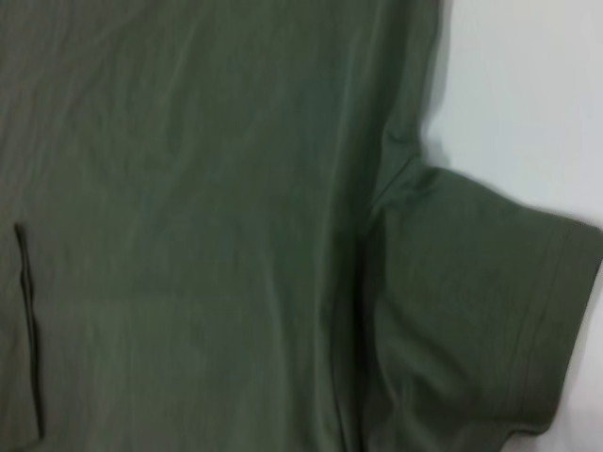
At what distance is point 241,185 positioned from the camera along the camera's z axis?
0.34m

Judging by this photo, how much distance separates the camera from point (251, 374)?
1.015 feet

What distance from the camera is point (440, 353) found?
24.9 centimetres

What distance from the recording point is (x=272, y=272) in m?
0.32

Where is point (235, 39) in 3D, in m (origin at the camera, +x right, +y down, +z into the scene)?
(-0.047, -0.123, 0.374)

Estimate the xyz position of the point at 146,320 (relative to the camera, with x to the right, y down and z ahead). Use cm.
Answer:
(-10.3, 5.9, 36.7)

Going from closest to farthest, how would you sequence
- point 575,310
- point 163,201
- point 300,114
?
1. point 575,310
2. point 300,114
3. point 163,201

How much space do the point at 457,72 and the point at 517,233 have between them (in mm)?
87

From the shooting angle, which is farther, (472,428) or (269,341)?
(269,341)

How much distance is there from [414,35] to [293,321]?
157mm

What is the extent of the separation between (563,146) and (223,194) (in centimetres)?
19.4

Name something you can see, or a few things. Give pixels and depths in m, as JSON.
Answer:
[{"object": "sleeve", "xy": [471, 311], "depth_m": 0.246}]

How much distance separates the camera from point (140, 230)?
1.286 feet

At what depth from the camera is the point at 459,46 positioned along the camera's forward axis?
0.28m

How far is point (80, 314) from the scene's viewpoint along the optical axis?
16.18 inches

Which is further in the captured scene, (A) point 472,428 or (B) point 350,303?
(B) point 350,303

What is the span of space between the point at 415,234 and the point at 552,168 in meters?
0.07

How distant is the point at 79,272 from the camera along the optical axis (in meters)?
0.42
